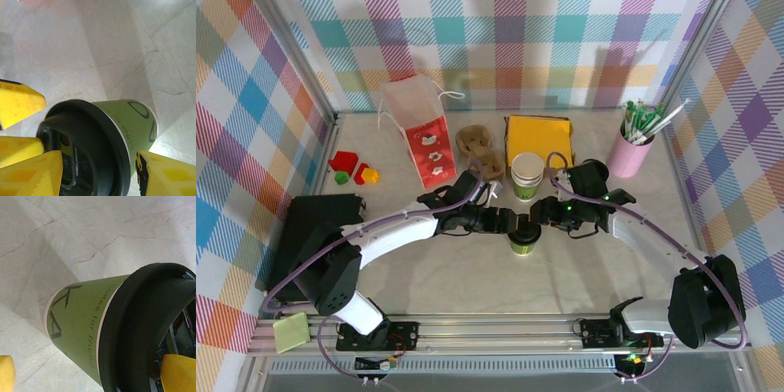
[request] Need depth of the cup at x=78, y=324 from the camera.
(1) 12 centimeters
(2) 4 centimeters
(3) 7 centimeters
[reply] 1
